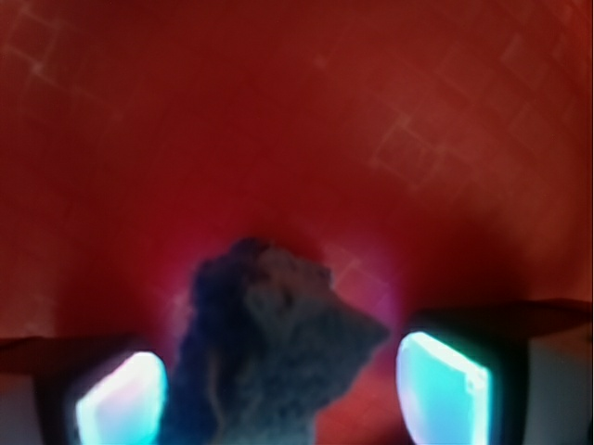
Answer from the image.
### Depth reading at the spot at pixel <467, 196>?
0.064 metres

### Judging from the image, how far is the spot at pixel <383, 85> from the spot at pixel <329, 228>?
0.030 metres

### Estimate the distance between the camera and the spot at pixel <80, 233>.
0.062 metres

### How far off is the spot at pixel <498, 225> from the spot at pixel <80, 233>?
0.090 metres

### Report the point-to-point distance between the spot at pixel <132, 174> and the spot at pixel <467, 196>.
0.070 metres

### Work out how far the spot at pixel <329, 228> is from the camera's viewpoint.
0.066 metres

